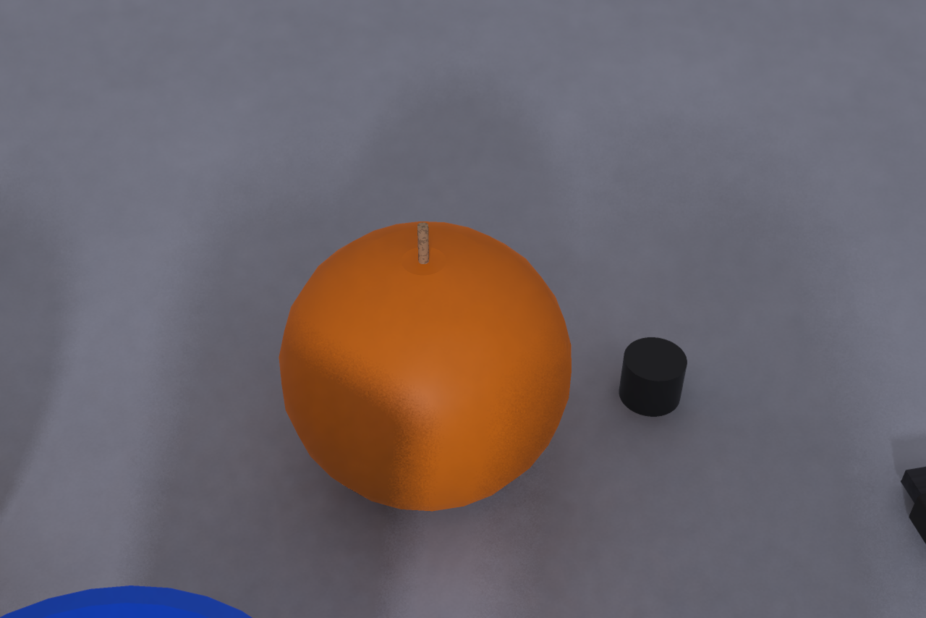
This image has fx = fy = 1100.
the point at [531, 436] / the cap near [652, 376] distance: 2 inches
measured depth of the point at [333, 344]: 10 inches
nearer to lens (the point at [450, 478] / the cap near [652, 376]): the point at [450, 478]
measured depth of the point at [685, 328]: 13 inches
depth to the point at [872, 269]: 14 inches
